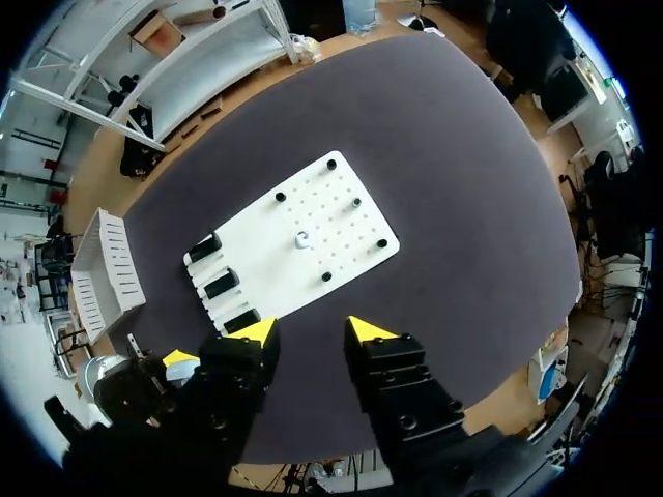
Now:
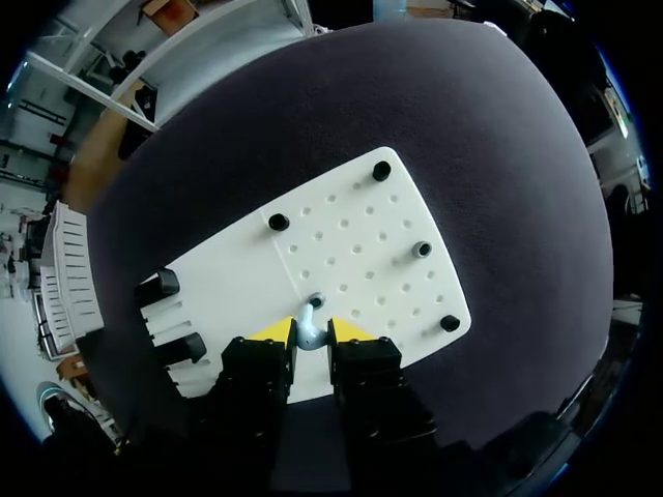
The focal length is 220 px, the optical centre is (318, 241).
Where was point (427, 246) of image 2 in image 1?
[358, 200]
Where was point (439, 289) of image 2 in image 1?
[372, 224]
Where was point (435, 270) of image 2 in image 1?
[367, 213]
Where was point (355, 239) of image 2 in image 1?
[321, 201]
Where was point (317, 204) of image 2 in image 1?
[299, 186]
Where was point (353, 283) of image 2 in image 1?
[322, 224]
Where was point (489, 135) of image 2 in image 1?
[407, 129]
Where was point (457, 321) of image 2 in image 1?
[385, 241]
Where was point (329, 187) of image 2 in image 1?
[305, 176]
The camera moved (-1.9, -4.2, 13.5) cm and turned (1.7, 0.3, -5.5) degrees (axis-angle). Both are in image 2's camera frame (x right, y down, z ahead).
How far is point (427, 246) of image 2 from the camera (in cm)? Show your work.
In image 1: (358, 200)
Lens distortion: too large to triangulate
Depth ≈ 13.4 cm
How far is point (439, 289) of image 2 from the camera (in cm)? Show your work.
In image 1: (372, 224)
Lens distortion: too large to triangulate
Depth ≈ 13.9 cm
